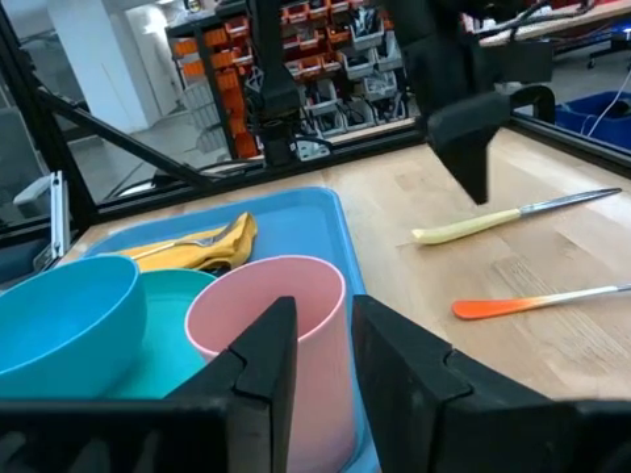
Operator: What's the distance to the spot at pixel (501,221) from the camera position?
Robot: 43.0 centimeters
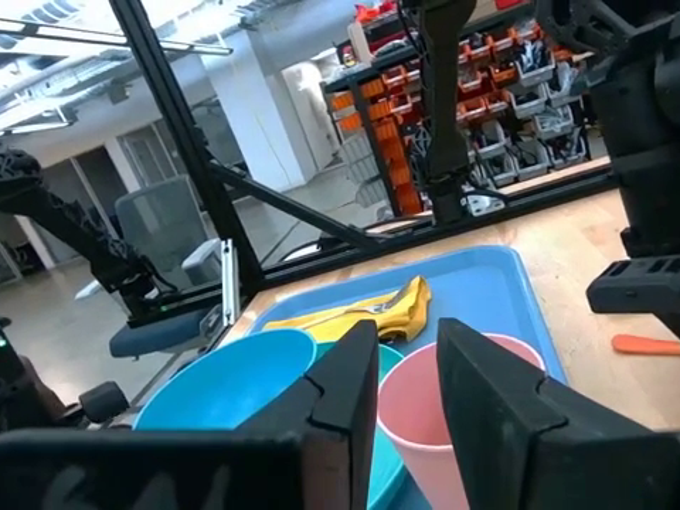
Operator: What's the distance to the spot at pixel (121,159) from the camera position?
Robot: 520.4 centimeters
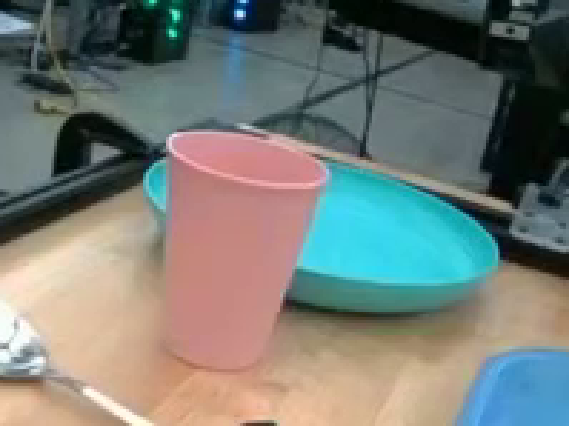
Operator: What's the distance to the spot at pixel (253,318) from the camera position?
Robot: 47.5 centimeters
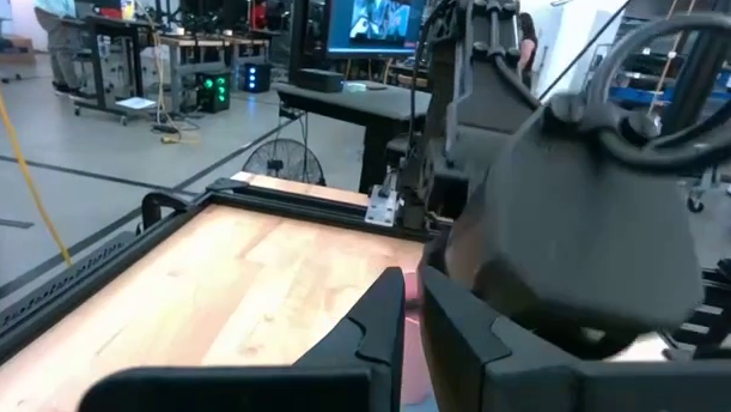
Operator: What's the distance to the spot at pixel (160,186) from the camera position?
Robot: 261.6 centimeters
